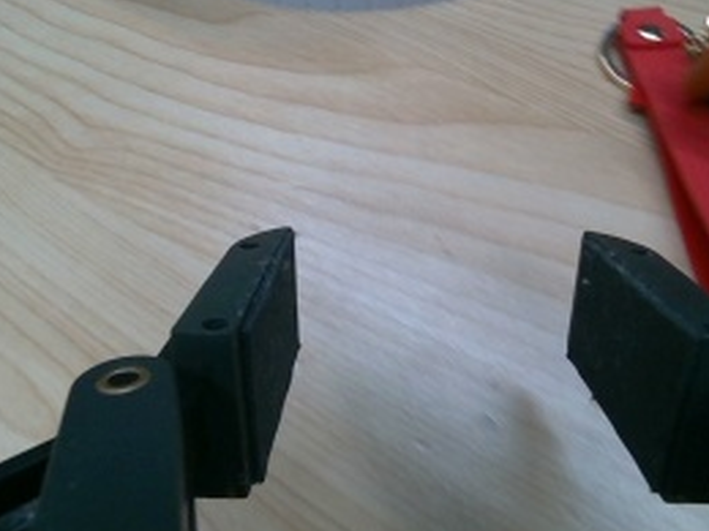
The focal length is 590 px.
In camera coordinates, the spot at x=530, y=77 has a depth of 0.17 m.
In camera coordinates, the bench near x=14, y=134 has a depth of 0.17 m.
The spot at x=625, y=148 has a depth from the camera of 0.15 m.
